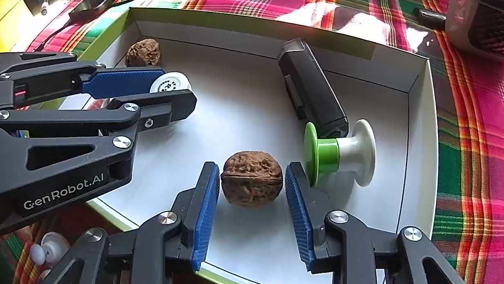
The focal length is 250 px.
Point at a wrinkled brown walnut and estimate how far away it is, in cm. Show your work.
Position in the image: (252, 178)
Edge pixels: (221, 179), (282, 179)
Apparent span = 282 - 221 = 61 px
Physical span ≈ 2.8 cm
Depth = focal length × physical span / apparent span = 250 × 2.8 / 61 = 11.5 cm
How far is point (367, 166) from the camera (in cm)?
10.1
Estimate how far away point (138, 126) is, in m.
0.112
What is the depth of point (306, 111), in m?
0.131
